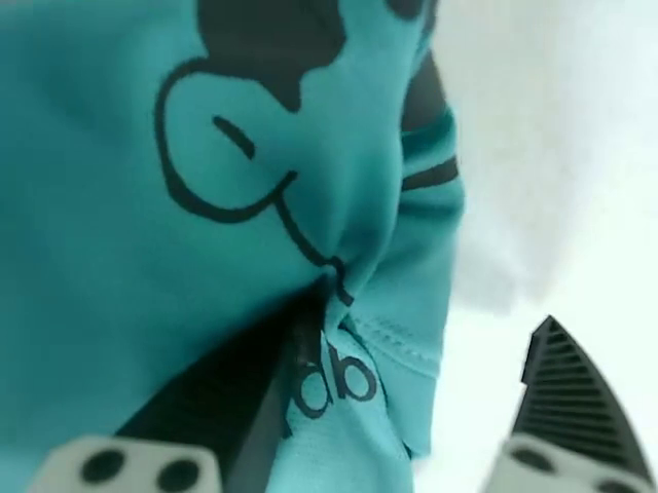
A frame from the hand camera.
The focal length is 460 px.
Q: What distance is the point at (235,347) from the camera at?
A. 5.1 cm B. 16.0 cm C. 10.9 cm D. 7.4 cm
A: C
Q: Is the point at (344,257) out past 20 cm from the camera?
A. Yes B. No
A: B
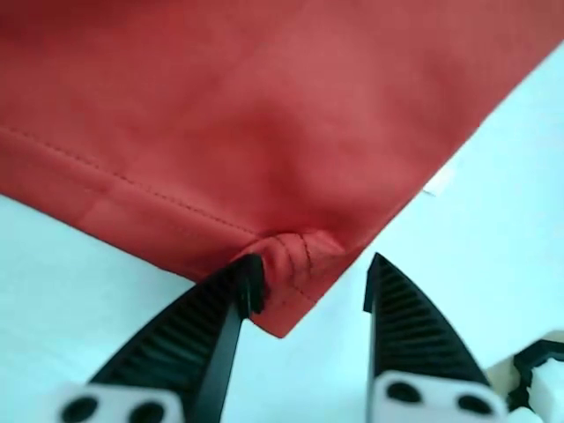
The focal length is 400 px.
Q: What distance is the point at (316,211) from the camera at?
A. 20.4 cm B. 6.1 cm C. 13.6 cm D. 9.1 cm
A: C
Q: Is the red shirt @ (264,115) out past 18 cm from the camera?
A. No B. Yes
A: A
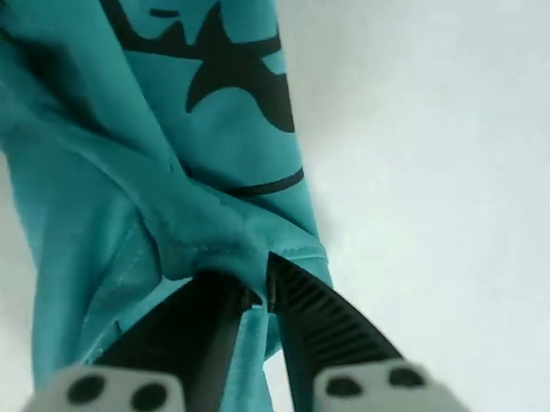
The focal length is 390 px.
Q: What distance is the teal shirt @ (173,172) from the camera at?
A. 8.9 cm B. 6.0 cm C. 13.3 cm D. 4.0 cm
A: C
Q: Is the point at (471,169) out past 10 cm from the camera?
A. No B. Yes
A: B
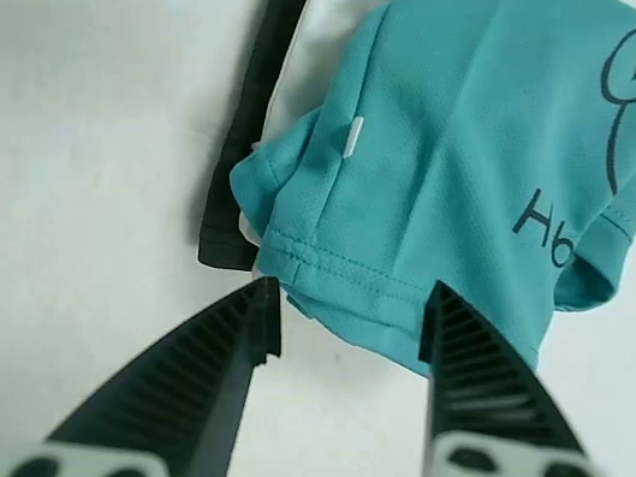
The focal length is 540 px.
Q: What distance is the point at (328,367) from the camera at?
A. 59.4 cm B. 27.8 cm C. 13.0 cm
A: B
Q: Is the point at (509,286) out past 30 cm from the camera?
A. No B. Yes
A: A
